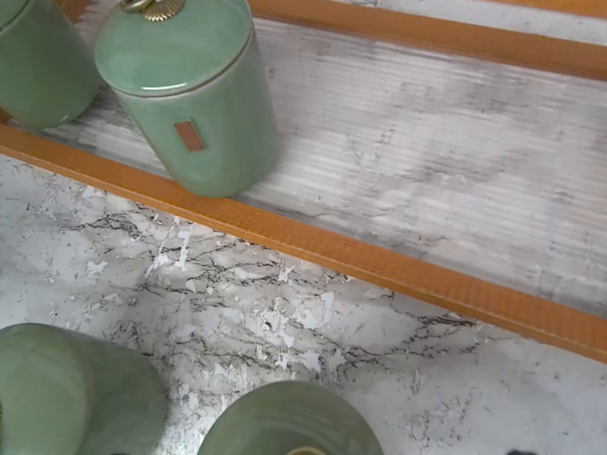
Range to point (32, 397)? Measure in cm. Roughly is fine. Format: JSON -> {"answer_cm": 15}
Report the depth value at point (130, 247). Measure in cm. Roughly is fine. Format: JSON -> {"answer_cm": 27}
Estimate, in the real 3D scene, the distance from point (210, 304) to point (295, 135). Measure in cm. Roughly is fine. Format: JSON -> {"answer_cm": 13}
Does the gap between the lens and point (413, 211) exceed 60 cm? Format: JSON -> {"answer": false}
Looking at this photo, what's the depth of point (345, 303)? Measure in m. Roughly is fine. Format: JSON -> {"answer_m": 0.24}
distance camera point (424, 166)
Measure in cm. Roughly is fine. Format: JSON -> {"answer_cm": 26}
